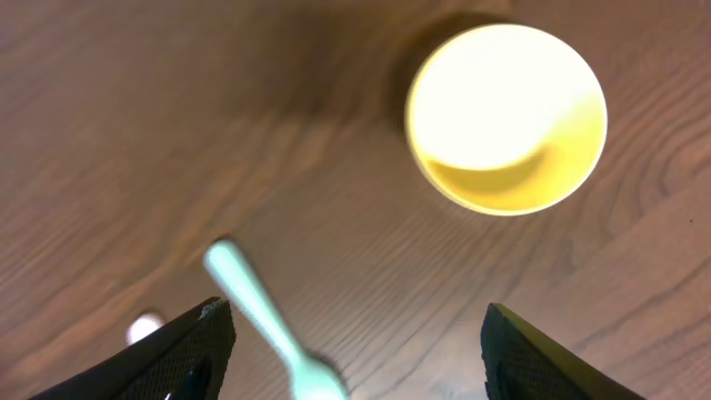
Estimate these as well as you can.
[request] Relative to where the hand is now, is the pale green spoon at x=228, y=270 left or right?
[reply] Should be left.
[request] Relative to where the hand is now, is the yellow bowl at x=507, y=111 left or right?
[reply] Should be right.
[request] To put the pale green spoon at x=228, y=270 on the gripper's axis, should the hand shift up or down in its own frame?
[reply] You'd move down.
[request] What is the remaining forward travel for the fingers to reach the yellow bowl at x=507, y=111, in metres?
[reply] That'd be 0.20 m.
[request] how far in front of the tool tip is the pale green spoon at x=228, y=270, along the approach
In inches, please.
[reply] 6 in.
